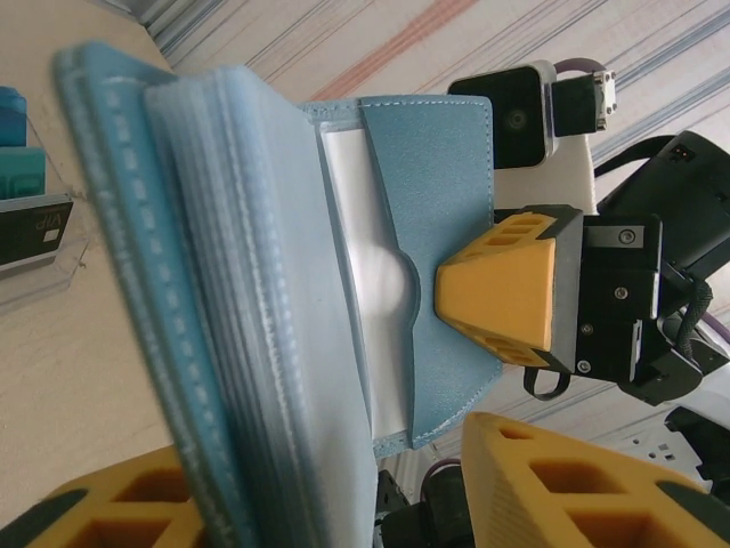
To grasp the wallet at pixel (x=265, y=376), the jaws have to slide left.
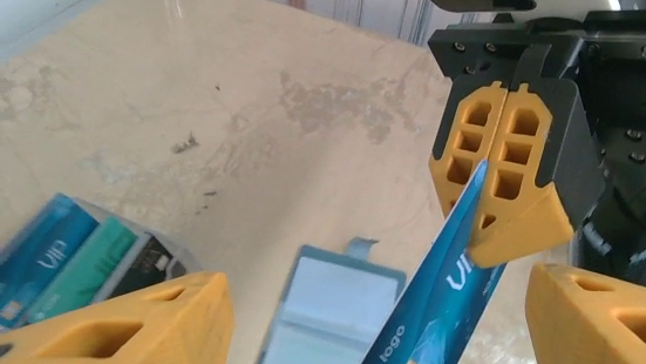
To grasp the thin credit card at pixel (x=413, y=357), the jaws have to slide right.
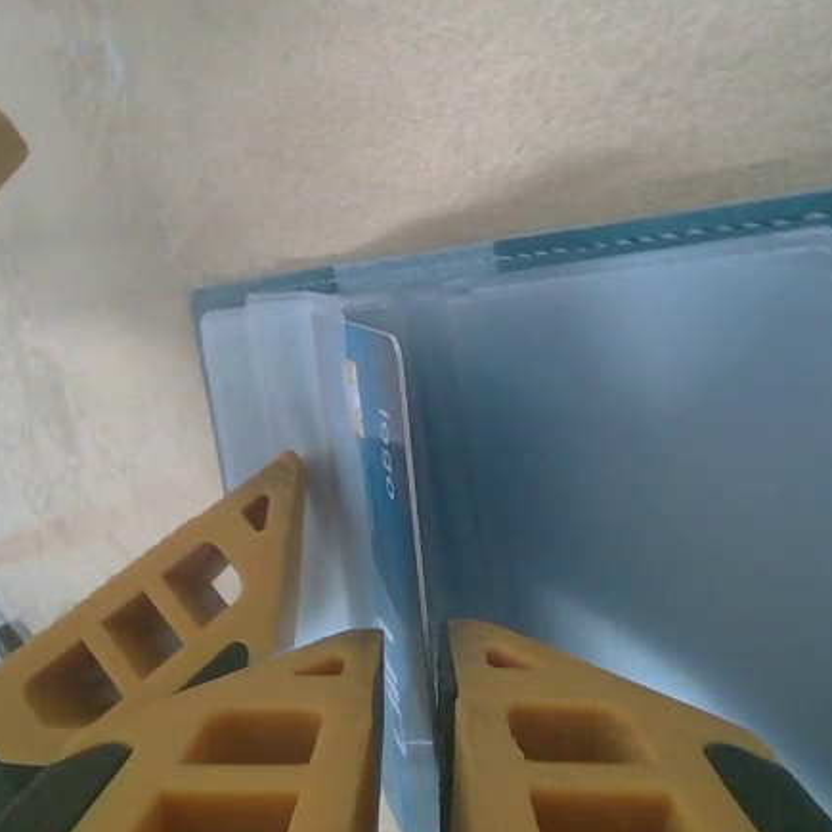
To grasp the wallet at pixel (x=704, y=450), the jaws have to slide right.
